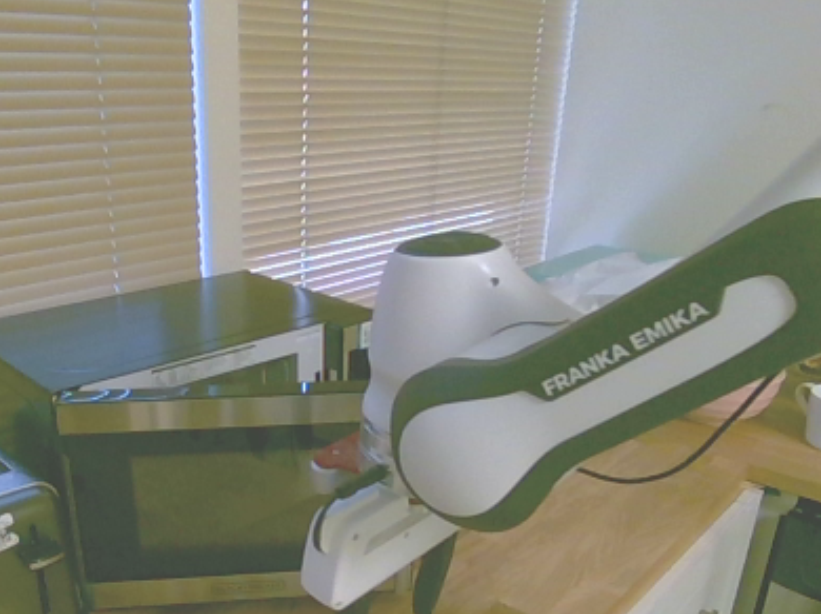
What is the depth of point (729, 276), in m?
0.35
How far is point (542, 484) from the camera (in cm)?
42.2
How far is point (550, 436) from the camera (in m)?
0.41
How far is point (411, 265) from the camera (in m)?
0.52
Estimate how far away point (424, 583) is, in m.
0.71
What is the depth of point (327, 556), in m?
0.57
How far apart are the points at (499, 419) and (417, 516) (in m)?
0.22
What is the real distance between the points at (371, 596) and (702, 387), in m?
0.33
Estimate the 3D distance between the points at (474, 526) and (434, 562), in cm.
25.0
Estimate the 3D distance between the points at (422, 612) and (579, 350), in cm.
39.2
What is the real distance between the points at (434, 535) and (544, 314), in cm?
21.5
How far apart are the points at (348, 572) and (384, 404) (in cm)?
11.9
